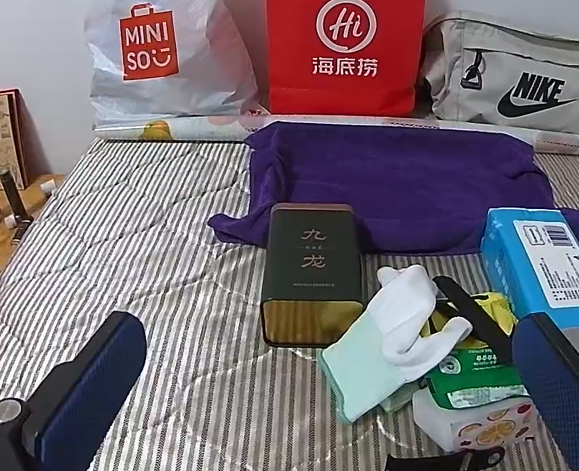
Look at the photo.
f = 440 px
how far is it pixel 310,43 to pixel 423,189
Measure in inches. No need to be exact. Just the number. 11
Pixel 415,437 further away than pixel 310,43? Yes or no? No.
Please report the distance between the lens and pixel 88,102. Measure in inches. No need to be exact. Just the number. 31
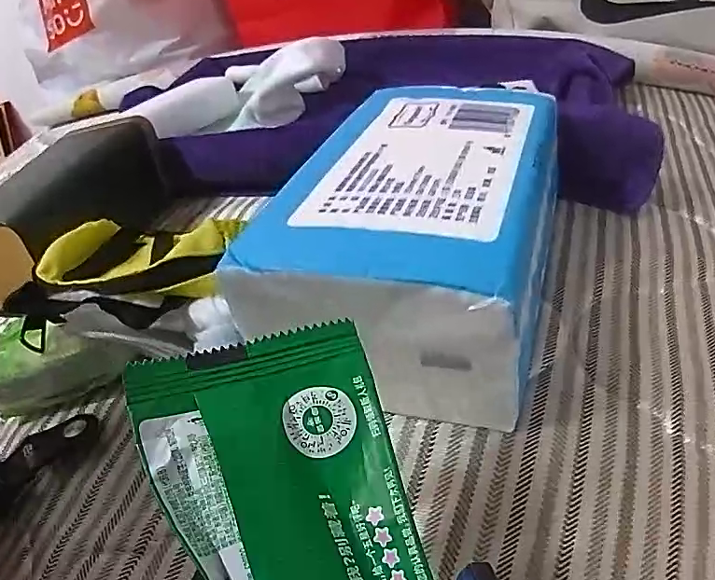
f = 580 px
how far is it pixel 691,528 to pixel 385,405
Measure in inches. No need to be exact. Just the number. 4
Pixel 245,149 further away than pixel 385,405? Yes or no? Yes.
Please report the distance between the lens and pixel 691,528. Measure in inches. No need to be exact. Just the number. 5
